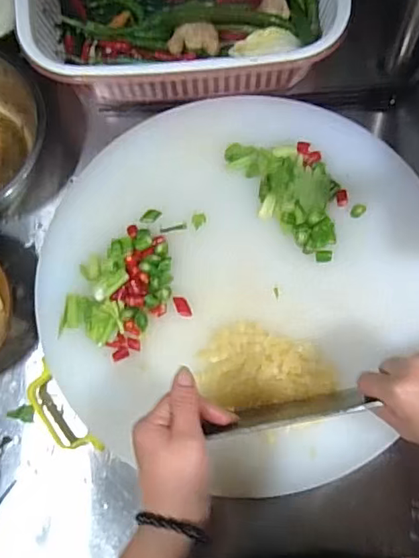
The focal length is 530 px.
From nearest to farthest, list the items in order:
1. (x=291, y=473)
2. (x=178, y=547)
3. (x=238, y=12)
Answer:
(x=178, y=547) < (x=291, y=473) < (x=238, y=12)

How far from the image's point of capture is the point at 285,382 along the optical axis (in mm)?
489

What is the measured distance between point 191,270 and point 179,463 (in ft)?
0.73

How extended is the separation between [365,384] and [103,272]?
269 millimetres

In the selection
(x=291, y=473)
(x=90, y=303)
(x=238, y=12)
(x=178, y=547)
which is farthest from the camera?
(x=238, y=12)

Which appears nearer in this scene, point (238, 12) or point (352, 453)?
point (352, 453)

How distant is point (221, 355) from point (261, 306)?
0.207ft

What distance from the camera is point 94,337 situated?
520mm

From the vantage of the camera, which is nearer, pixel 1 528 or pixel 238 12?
pixel 1 528

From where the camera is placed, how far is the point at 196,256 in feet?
1.80

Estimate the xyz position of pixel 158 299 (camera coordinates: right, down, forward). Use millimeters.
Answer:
(-49, 21, 526)

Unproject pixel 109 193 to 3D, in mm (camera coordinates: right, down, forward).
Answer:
(-102, -87, 560)

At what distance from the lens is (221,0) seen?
644 millimetres

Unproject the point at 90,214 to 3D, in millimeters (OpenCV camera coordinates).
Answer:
(-120, -65, 553)

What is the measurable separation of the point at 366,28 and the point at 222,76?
273 millimetres

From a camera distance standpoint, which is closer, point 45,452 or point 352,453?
point 352,453

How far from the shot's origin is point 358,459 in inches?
18.76

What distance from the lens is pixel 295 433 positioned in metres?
0.48

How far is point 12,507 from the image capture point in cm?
50.8

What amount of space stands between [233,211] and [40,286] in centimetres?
20.8

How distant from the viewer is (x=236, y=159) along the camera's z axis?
1.885 feet

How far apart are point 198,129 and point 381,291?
0.26m

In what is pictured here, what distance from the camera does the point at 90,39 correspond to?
63.5 cm
